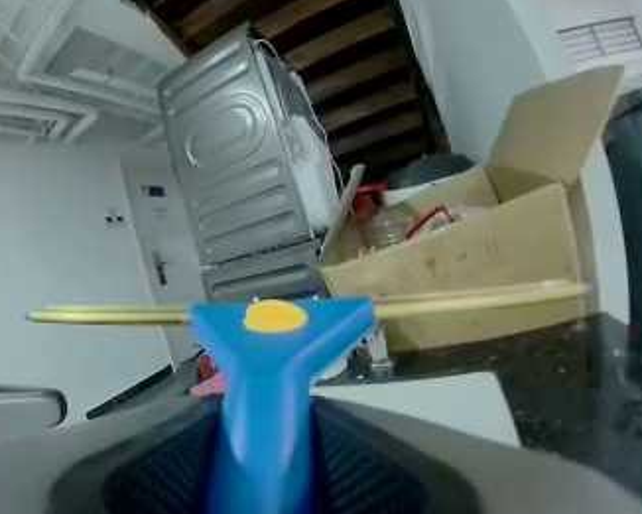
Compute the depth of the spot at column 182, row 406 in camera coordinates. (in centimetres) Approximately 8.3 cm.
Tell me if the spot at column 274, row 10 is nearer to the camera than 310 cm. Yep.
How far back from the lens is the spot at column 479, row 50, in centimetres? Approximately 99.4 cm.
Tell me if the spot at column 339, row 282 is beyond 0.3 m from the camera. Yep.
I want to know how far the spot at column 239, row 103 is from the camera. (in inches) Approximately 37.4 in.
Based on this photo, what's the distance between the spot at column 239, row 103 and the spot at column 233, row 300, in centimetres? Approximately 72.5 cm.
